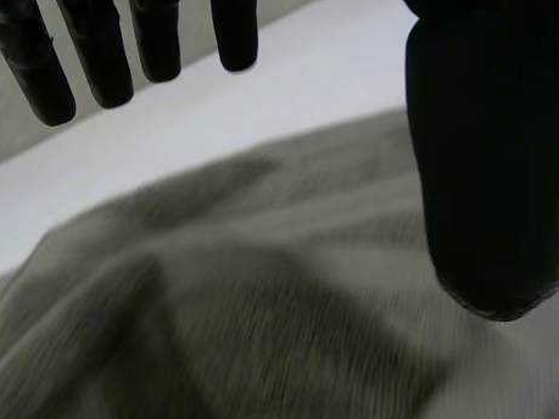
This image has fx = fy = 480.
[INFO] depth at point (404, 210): 23 cm.
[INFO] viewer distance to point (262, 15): 70 cm.
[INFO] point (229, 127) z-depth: 42 cm.
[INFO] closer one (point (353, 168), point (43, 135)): Point (353, 168).
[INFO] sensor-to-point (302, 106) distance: 40 cm.
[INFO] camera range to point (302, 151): 32 cm.
